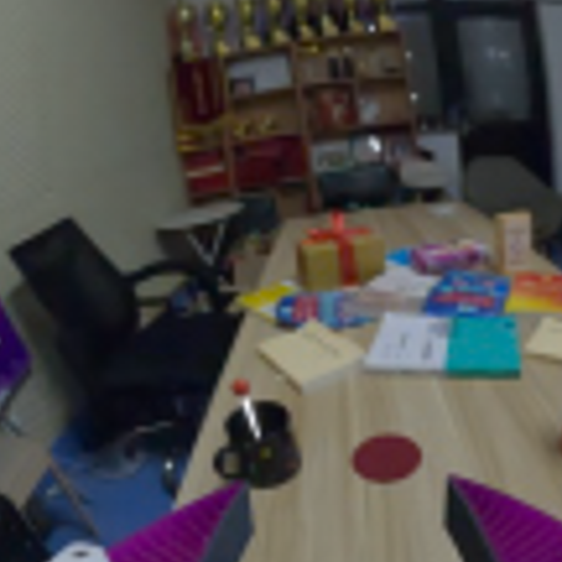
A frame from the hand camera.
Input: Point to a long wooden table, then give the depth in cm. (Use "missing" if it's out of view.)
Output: 439,434, 57.3cm
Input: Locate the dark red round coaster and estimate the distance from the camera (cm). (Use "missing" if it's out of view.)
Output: 387,460, 54.7cm
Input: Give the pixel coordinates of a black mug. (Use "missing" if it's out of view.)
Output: 262,439
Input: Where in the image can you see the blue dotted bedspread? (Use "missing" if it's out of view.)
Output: missing
